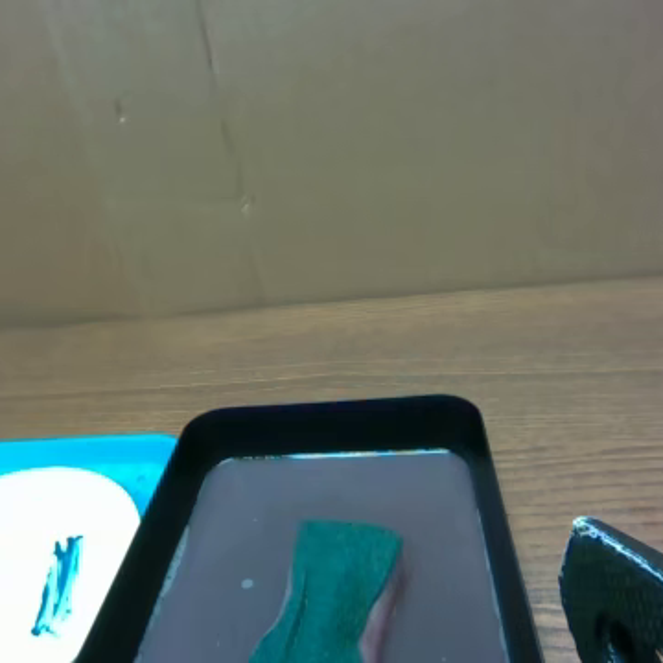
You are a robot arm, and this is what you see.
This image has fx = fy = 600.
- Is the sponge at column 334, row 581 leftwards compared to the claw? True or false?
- False
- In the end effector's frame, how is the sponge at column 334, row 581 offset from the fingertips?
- Right 27 mm, down 149 mm, forward 130 mm
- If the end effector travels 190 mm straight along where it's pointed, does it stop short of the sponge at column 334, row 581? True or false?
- False
